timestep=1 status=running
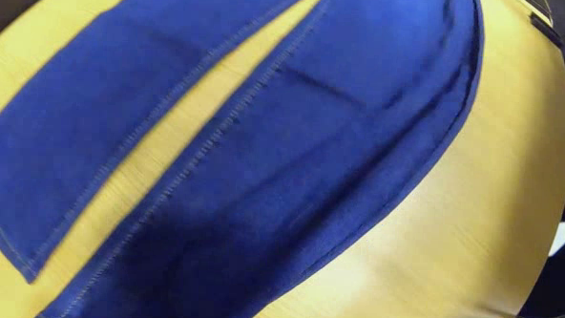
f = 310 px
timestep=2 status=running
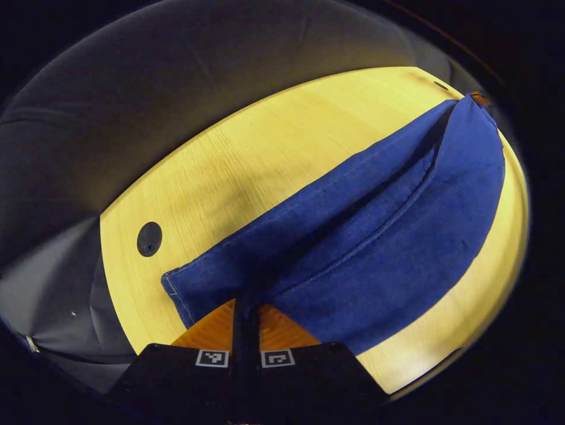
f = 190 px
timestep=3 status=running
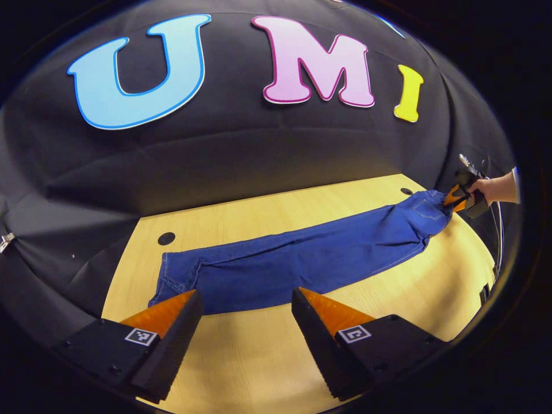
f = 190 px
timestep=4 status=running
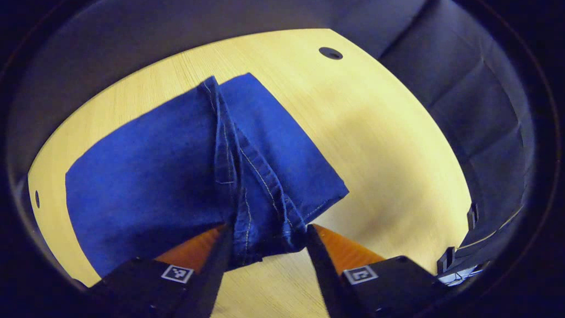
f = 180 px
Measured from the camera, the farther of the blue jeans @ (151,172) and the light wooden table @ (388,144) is the light wooden table.
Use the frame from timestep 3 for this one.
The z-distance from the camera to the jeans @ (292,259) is 370mm.
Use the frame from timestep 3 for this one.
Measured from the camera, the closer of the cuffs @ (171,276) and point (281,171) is the cuffs @ (171,276).
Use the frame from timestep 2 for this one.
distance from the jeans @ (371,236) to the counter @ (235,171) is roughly 170mm
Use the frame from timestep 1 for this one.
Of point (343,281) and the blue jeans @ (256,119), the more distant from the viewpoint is the blue jeans @ (256,119).
